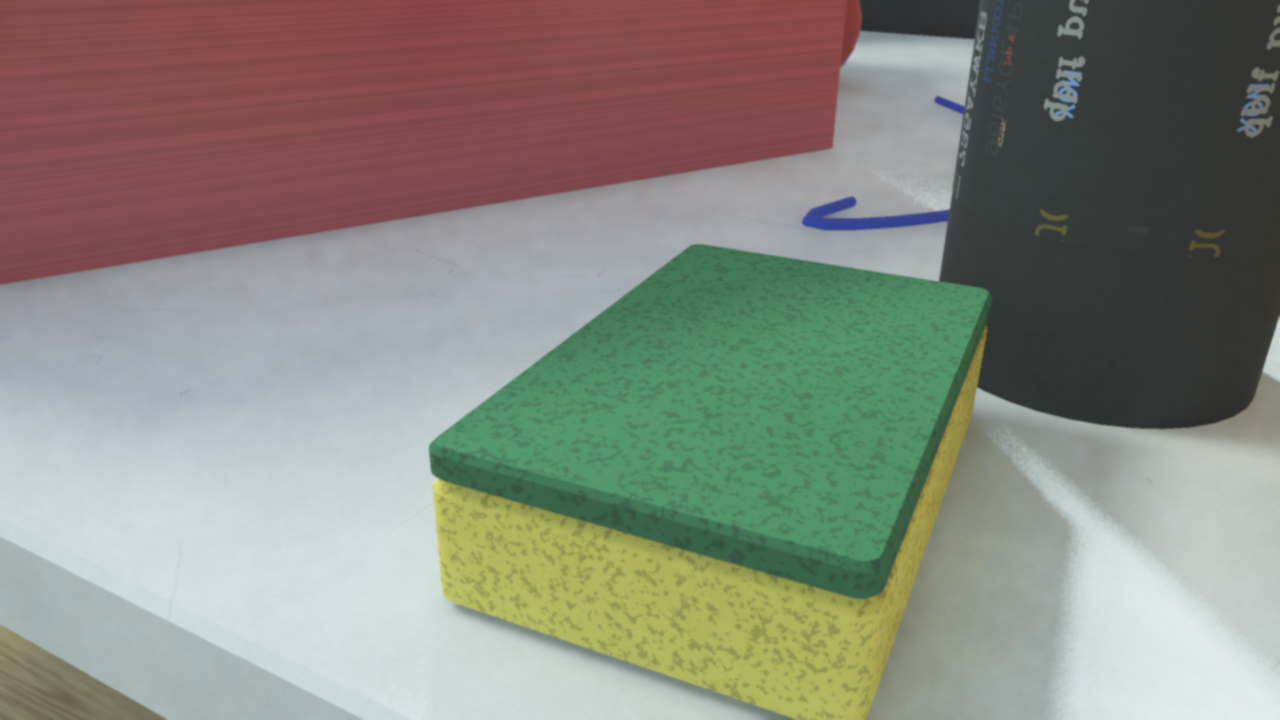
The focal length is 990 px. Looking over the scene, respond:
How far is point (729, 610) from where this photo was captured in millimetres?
134

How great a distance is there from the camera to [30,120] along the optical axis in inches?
10.82

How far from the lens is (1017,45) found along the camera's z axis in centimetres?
20.5

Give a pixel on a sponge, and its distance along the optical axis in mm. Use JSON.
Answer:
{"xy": [722, 475], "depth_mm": 141}

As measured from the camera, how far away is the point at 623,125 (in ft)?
1.256

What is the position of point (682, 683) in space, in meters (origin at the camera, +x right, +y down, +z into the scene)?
(0.006, 0.048, 0.146)

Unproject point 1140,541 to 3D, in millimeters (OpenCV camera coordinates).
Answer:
(91, 33, 179)

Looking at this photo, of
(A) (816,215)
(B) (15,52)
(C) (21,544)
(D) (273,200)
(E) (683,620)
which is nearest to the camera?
(E) (683,620)

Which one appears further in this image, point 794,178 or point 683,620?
point 794,178

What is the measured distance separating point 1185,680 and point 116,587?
171mm

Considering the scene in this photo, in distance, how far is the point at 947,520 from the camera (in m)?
0.184

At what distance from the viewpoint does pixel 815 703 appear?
13.4cm

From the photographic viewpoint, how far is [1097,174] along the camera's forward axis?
199mm

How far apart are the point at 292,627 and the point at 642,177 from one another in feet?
0.895

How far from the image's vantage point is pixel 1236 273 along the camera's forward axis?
20.2 centimetres

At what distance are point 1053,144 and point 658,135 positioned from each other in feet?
0.691

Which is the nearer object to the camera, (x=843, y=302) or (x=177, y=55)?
(x=843, y=302)

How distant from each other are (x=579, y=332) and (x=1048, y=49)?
0.111 meters
